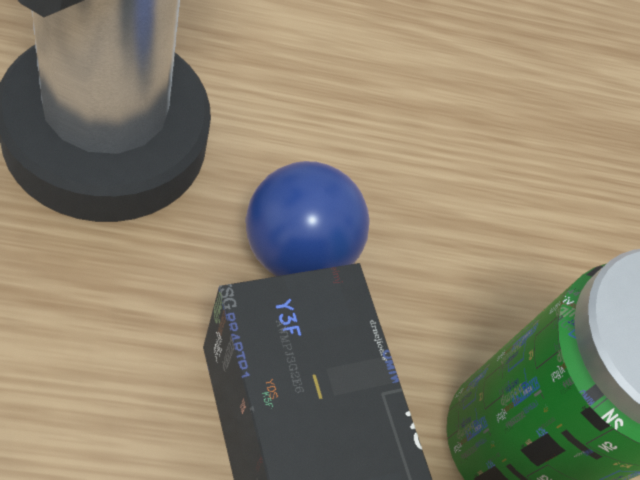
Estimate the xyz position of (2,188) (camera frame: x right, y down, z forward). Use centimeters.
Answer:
(-17.4, -2.8, 45.3)

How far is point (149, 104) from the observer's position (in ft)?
1.369

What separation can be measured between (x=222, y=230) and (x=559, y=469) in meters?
0.222

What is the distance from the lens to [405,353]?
0.458m

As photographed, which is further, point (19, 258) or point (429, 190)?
point (429, 190)

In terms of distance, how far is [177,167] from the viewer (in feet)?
1.457

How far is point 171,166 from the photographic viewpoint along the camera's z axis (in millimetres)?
442

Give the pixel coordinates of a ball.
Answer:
(307, 219)

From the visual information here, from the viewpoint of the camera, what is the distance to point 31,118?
1.435ft

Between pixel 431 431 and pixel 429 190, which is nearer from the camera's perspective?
pixel 431 431

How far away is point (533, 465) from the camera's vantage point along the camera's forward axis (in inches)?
14.47

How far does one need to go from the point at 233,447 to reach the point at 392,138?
23.2 centimetres

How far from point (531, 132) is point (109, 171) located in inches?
11.27

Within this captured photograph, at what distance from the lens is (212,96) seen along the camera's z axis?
515 mm

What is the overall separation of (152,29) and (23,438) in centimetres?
20.1

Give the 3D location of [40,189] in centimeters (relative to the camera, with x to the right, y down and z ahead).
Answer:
(-14.8, -2.7, 43.5)

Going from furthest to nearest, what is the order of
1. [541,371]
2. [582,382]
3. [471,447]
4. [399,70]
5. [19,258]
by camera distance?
1. [399,70]
2. [19,258]
3. [471,447]
4. [541,371]
5. [582,382]

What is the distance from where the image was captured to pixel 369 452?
1.136 ft
